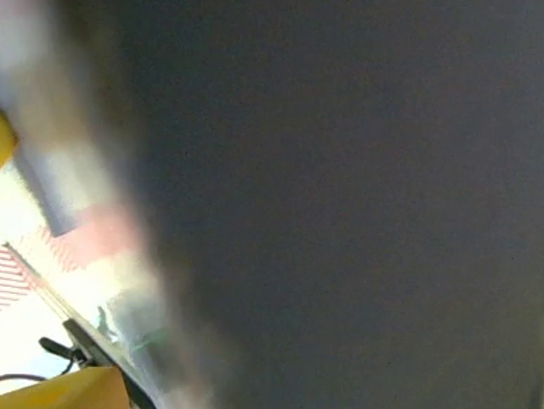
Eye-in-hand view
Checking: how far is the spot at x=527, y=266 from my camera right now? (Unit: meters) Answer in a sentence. The spot at x=527, y=266 sits 0.09 m from the camera.
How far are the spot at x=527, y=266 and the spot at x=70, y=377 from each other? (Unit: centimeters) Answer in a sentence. The spot at x=527, y=266 and the spot at x=70, y=377 are 7 cm apart.
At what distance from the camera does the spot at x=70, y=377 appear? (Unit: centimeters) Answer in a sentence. The spot at x=70, y=377 appears at a camera distance of 9 cm.
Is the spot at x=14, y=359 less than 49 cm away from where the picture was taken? No
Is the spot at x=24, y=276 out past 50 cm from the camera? Yes
